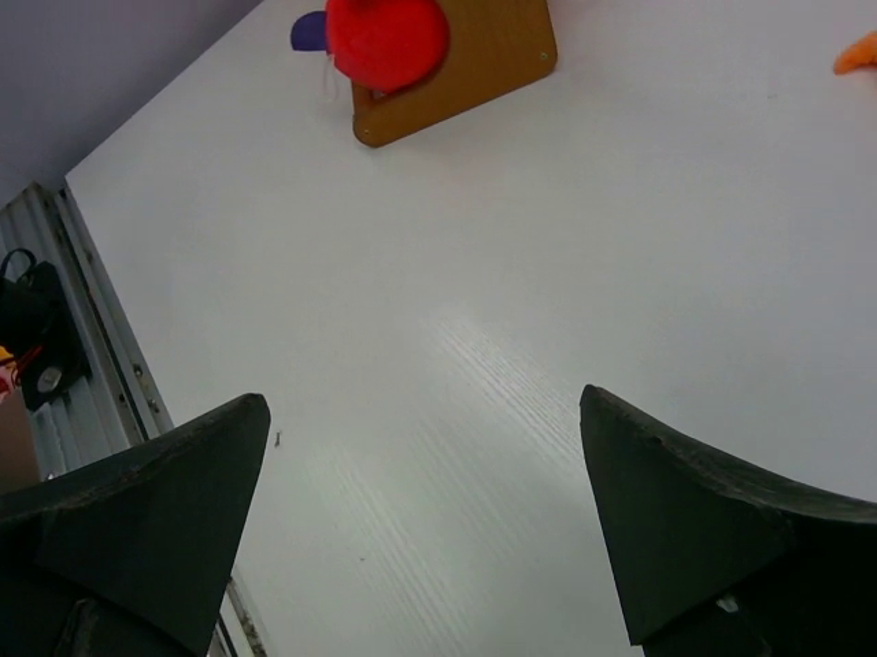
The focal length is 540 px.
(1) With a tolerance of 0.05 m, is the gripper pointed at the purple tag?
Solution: nope
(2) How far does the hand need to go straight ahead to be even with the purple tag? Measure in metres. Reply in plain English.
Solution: The approach-axis offset between the TCP and the purple tag is 0.390 m.
